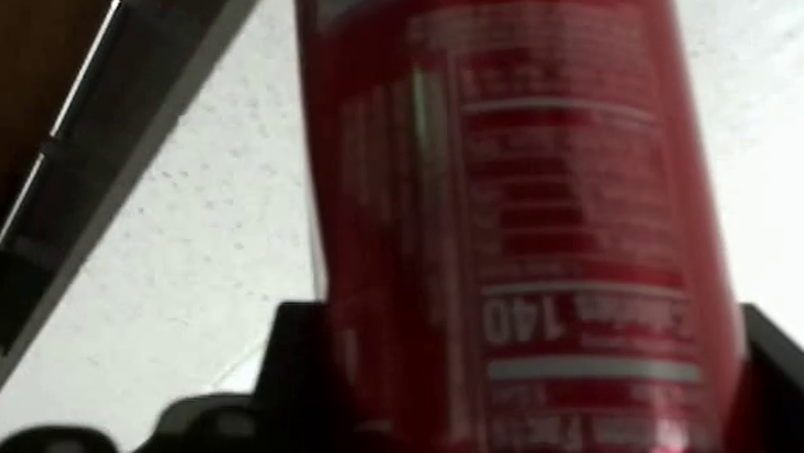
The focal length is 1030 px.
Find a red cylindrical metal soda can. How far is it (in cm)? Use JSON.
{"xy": [527, 286], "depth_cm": 12.8}
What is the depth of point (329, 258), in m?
0.15
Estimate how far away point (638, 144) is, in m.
0.14
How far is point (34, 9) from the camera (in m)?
1.71
